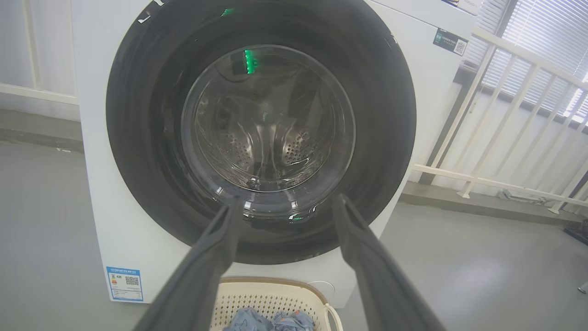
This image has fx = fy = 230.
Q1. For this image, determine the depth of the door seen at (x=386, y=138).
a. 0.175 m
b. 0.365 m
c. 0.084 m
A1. b.

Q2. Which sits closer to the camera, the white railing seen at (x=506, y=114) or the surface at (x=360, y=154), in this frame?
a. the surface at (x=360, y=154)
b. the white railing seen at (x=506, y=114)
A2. a.

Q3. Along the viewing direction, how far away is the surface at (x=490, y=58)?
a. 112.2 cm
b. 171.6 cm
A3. a.

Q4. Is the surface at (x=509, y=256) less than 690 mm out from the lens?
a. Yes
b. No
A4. b.

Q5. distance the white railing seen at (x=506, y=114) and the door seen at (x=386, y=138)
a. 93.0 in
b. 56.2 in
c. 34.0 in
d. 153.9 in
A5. b.

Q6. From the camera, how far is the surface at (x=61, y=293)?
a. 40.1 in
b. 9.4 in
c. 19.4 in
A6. c.

